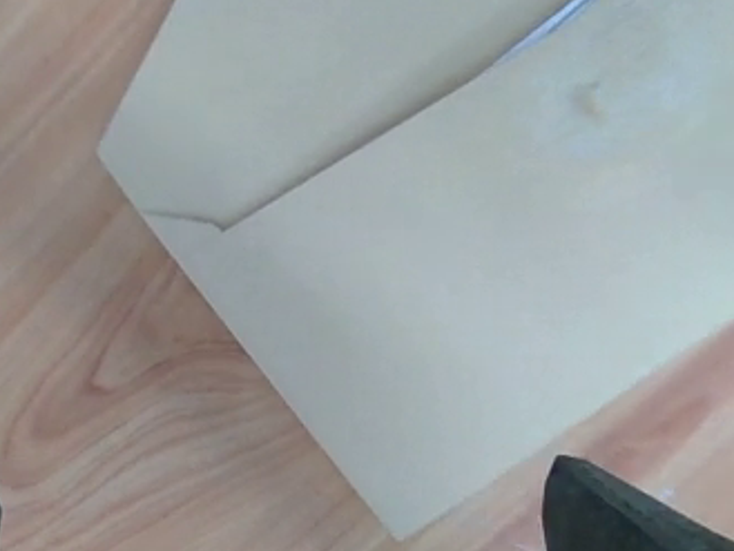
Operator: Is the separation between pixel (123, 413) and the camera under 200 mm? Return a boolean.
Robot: false
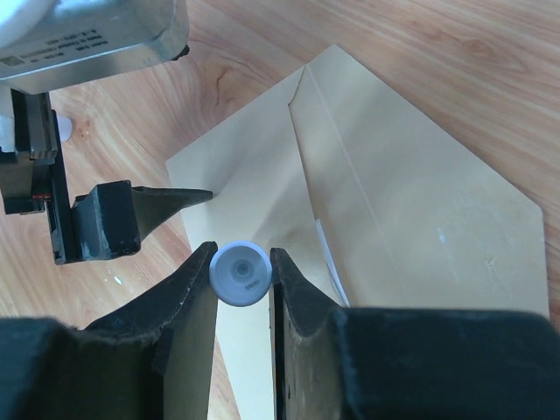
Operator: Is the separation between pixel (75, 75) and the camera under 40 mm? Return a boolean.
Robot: false
